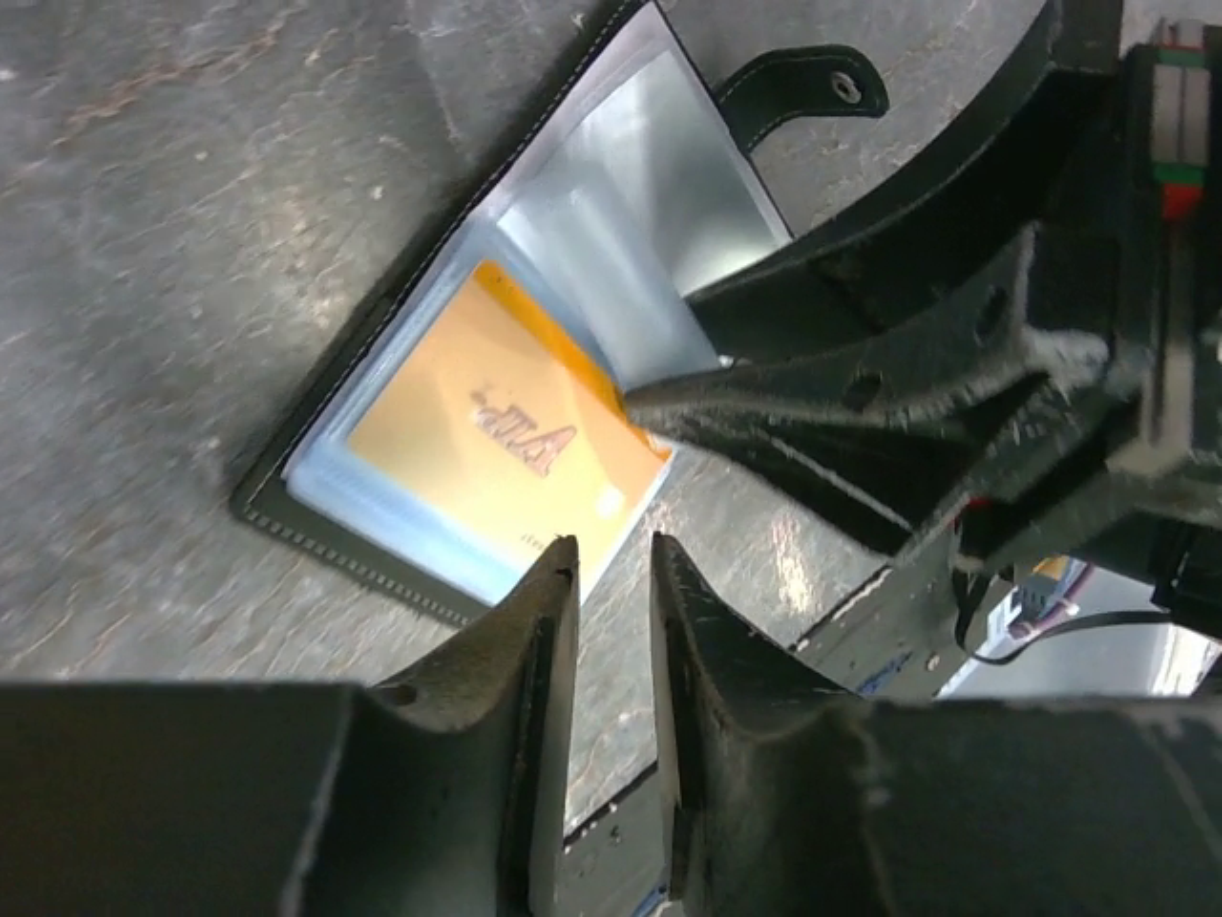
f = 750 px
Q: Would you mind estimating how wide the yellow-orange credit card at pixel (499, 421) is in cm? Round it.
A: 5 cm.
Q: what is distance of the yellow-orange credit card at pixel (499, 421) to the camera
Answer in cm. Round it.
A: 19 cm.
